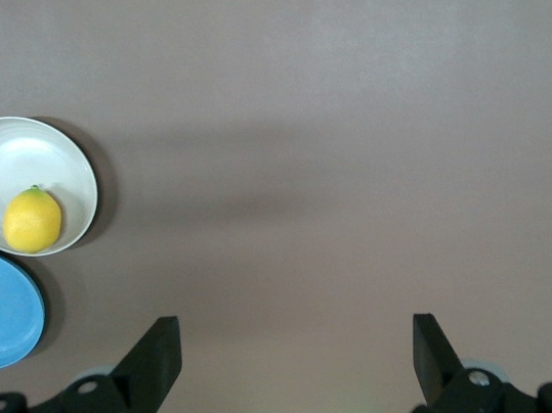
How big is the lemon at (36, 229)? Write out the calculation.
True span ≈ 7.5 cm
Edge pixels: (15, 197), (48, 247)
Span in pixels = √((48 - 15)² + (247 - 197)²) = 60 px
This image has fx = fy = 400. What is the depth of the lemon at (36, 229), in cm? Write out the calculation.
Distance = focal length × true span / span in pixels = 400 × 7.5 / 60 = 50.0 cm
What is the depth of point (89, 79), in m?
0.532
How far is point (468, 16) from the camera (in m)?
0.532
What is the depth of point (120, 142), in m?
0.550
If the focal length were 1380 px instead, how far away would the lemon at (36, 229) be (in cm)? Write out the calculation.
Distance = focal length × true span / span in pixels = 1380 × 7.5 / 60 = 172.5 cm
